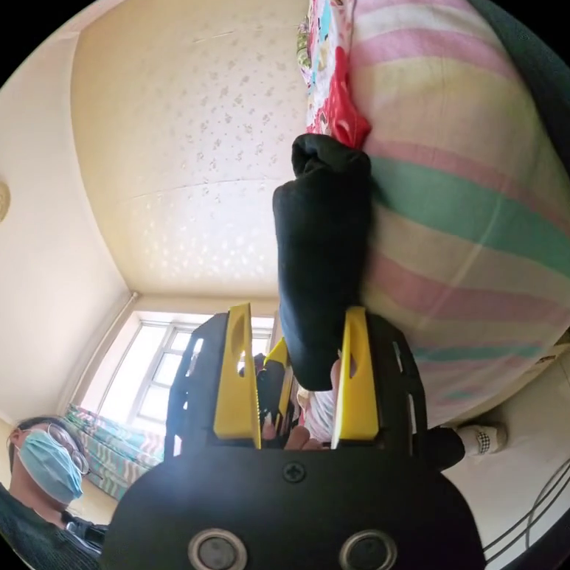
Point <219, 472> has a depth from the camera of 3.7 cm.
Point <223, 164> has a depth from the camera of 154.4 cm.
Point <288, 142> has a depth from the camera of 137.4 cm.
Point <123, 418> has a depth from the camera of 141.8 cm.
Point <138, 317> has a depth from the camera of 245.4 cm.
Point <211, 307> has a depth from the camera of 237.0 cm.
